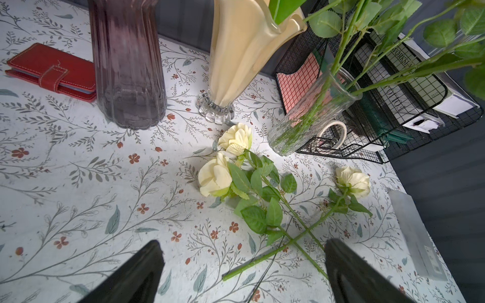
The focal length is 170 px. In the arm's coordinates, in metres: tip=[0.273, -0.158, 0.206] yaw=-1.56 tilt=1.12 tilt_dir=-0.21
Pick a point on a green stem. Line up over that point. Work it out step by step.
Green stem: at (236, 272)
Spot straight below the gripper: (188, 265)
Offset right in the image ≈ 0.071 m
Offset up in the image ≈ -0.007 m
Image right, in the arm's axes = (cos(yaw), sin(yaw)) = (cos(-1.56), sin(-1.56)) = (0.011, -1.000)
Image up, in the arm's axes = (-sin(yaw), cos(yaw)) = (1.000, 0.011)
Move = offset right * image right + offset up * image up = 0.071 * (0.011, -1.000) + (-0.007) * (1.000, 0.011) = (-0.006, -0.071) m
Target = tip + move = (0.273, -0.158) + (-0.006, -0.071) = (0.267, -0.229) m
Distance to move = sqrt((-0.006)^2 + (-0.071)^2) = 0.071 m
Lined up already (within 0.02 m)? 0.071 >= 0.02, so no
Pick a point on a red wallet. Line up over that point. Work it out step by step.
Red wallet: at (43, 65)
Spot straight below the gripper: (188, 265)
Offset right in the image ≈ -0.264 m
Offset up in the image ≈ 0.239 m
Image right, in the arm's axes = (cos(yaw), sin(yaw)) = (cos(-1.56), sin(-1.56)) = (0.011, -1.000)
Image up, in the arm's axes = (-sin(yaw), cos(yaw)) = (1.000, 0.011)
Move = offset right * image right + offset up * image up = -0.264 * (0.011, -1.000) + 0.239 * (1.000, 0.011) = (0.236, 0.267) m
Target = tip + move = (0.273, -0.158) + (0.236, 0.267) = (0.509, 0.109) m
Distance to move = sqrt(0.236^2 + 0.267^2) = 0.356 m
Lined up already (within 0.02 m)? 0.356 >= 0.02, so no
